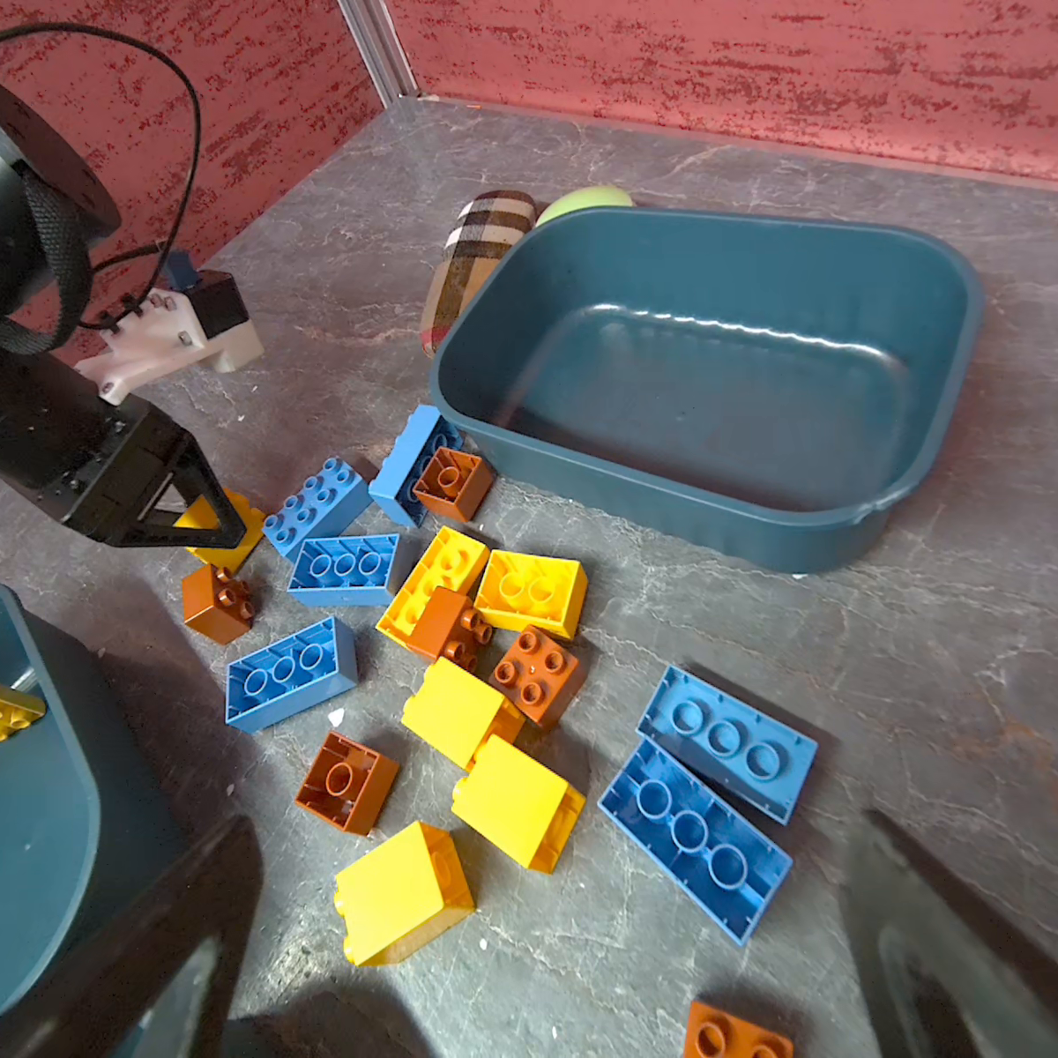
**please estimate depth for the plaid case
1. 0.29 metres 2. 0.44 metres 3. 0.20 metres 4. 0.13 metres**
2.

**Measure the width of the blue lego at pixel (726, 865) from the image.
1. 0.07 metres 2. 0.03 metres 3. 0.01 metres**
2.

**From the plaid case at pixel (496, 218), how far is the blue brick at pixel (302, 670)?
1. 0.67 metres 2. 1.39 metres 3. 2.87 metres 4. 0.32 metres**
4.

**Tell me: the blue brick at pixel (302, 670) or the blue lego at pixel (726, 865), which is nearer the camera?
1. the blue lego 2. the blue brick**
1.

